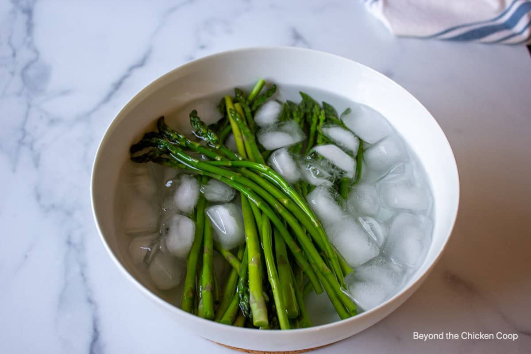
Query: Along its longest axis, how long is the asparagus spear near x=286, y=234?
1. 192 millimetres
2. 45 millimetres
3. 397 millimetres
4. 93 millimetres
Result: 1
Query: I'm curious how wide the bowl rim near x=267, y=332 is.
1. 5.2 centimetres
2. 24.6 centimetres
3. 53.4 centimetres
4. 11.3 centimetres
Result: 2
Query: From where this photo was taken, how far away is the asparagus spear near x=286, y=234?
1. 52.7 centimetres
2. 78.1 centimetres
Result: 1
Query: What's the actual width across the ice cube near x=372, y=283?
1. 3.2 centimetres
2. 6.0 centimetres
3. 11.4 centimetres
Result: 1
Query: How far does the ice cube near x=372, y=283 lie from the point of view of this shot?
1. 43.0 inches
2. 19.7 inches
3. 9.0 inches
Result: 2
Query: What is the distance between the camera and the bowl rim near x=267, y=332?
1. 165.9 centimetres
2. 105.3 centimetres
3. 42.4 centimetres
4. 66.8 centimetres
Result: 3
